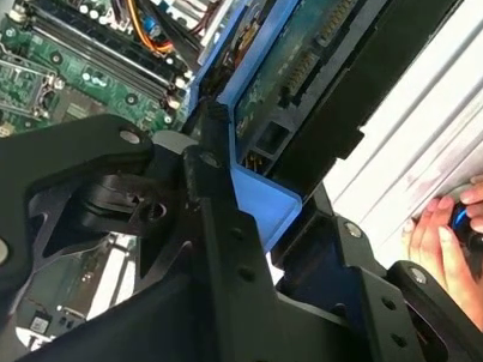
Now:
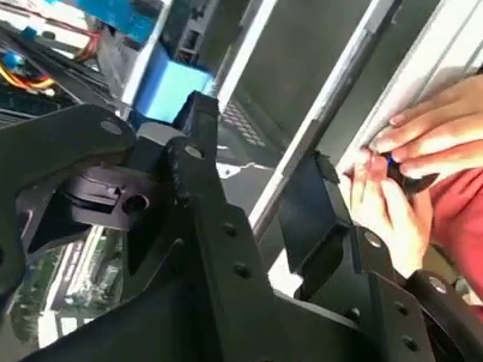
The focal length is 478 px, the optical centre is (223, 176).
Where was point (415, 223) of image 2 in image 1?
[470, 284]
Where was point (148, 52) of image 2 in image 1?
[225, 11]
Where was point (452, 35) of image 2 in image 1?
out of view
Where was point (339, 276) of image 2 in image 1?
on the gripper
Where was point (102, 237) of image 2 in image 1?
hidden
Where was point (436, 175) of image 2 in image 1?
out of view
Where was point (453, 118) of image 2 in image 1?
out of view
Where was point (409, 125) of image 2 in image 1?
out of view
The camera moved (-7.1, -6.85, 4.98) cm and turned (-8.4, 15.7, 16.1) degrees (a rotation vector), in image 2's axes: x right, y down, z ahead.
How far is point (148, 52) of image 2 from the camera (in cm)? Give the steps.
In image 1: (225, 11)
Lens distortion: small
With the camera's turn undone = (225, 11) rotated by (8.4, -15.7, -16.1) degrees = (25, -57)
Shift in x = 25 - 148 = -123 px
Pixels from centre = 25 - 223 = -198 px
Depth = (focal length × move right - pixels from centre × move ahead) / shift = (478 × (-7.1) - (-198) × 4.98) / (-123) = (-3393.8 - (-986.04)) / (-123) = -2407.76 / (-123) = 19.6 cm
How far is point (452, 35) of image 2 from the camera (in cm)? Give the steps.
In image 1: out of view, so can't triangulate
Estimated depth ≈ 44.7 cm
